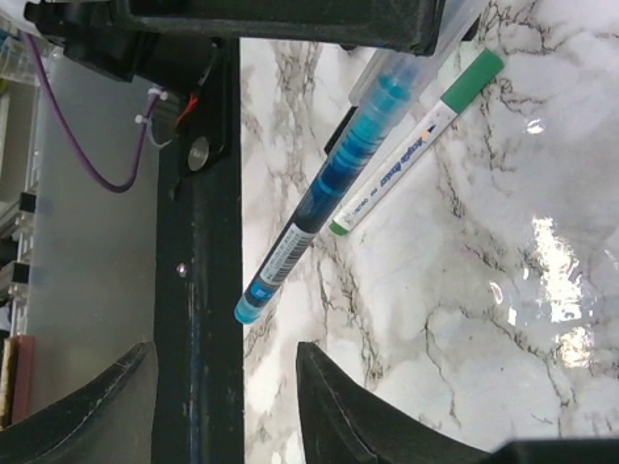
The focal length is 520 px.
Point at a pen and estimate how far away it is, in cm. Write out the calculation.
Position in the image: (384, 172)
Edge pixels: (331, 228), (493, 54)
Span in the image = √((493 − 331)² + (228 − 54)²) = 238 px
Actual span ≈ 12.0 cm
Distance from the camera = focal length × actual span ÷ span in the image = 520 × 12.0 ÷ 238 = 26.2 cm
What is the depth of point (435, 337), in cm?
25.7
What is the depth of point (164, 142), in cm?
50.8
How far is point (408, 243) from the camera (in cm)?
27.7
